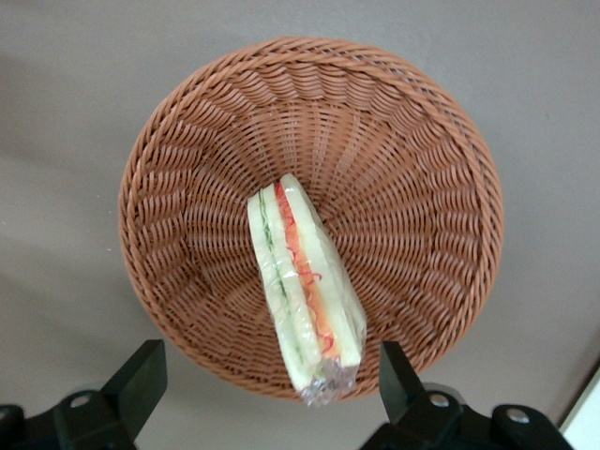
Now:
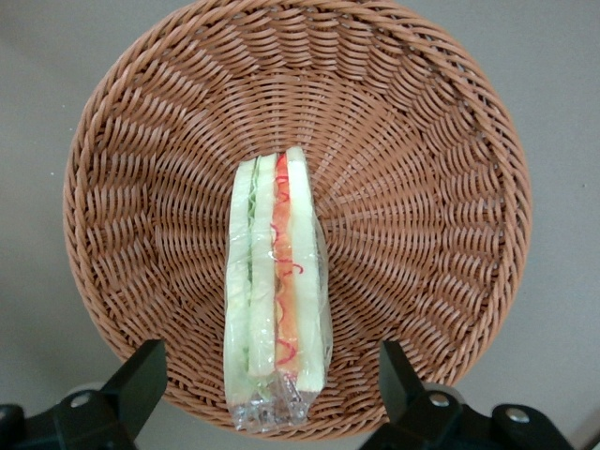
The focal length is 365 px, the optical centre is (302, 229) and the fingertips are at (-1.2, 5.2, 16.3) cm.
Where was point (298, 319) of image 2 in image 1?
[328, 315]
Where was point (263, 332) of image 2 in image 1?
[305, 335]
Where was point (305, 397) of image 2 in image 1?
[349, 370]
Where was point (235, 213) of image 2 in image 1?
[257, 244]
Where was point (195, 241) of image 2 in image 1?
[234, 268]
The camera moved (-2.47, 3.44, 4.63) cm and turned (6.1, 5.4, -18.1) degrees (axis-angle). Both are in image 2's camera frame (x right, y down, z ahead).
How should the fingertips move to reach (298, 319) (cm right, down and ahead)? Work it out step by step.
Match in image 1: (328, 315)
Lens distortion: small
Without the rotation = (328, 315) rotated by (-6.1, -5.4, 18.1) degrees = (259, 355)
Parallax in x = 259 − 298 = -39 px
Pixels from centre = 259 − 302 = -43 px
Depth = (focal length × move right − pixels from centre × move ahead) / parallax = (365 × (-2.47) − (-43) × 4.63) / (-39) = (-901.55 − (-199.09)) / (-39) = -702.46 / (-39) = 18.0 cm
Right of the camera = (x − centre x) × depth / focal length = (298 − 302) × 18.0 / 365 = -0.2 cm
Down from the camera = (y − centre y) × depth / focal length = (319 − 229) × 18.0 / 365 = 4.4 cm
From the fingertips = (right, down, depth) − fingertips = (-0.2, 4.4, 18.0) − (-1.2, 5.2, 16.3) = (1.0, -0.8, 1.7) cm
Between the fingers? no
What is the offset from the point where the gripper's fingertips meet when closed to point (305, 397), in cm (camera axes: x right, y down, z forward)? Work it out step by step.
Match in image 1: (349, 370)
Lens distortion: small
Without the rotation = (349, 370) rotated by (-6.1, -5.4, 18.1) degrees = (262, 419)
Parallax in x = 262 − 305 = -43 px
Pixels from centre = 262 − 302 = -40 px
Depth = (focal length × move right − pixels from centre × move ahead) / parallax = (365 × (-2.47) − (-40) × 4.63) / (-43) = (-901.55 − (-185.2)) / (-43) = -716.35 / (-43) = 16.7 cm
Right of the camera = (x − centre x) × depth / focal length = (305 − 302) × 16.7 / 365 = 0.1 cm
Down from the camera = (y − centre y) × depth / focal length = (397 − 229) × 16.7 / 365 = 7.7 cm
From the fingertips = (right, down, depth) − fingertips = (0.1, 7.7, 16.7) − (-1.2, 5.2, 16.3) = (1.3, 2.5, 0.4) cm
Between the fingers? no
